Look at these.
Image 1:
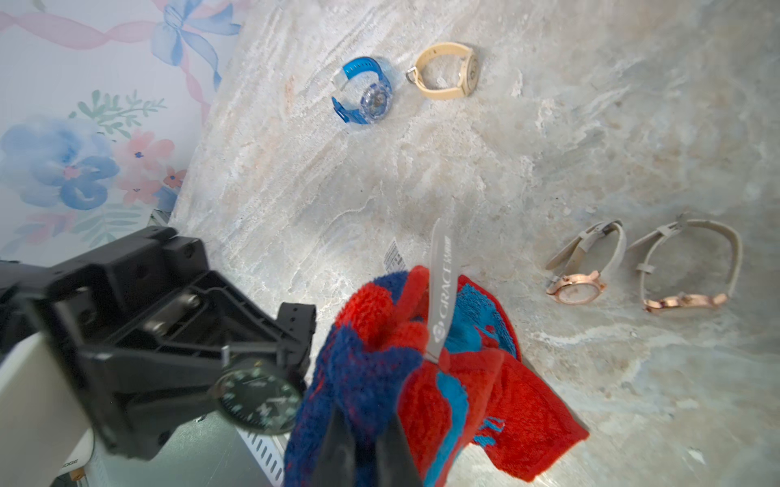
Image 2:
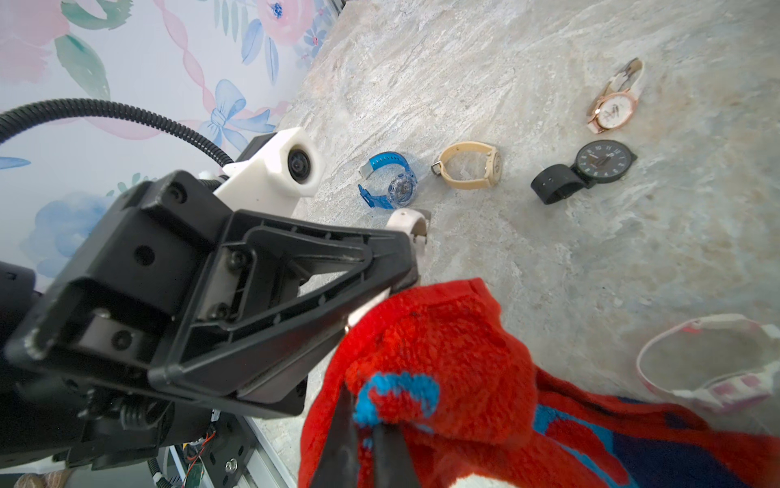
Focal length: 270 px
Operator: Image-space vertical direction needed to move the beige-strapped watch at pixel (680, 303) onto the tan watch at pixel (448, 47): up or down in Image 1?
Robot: up
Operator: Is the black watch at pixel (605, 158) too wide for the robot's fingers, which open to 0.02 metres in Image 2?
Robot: yes
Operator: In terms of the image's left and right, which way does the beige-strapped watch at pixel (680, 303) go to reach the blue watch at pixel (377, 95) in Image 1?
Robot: left
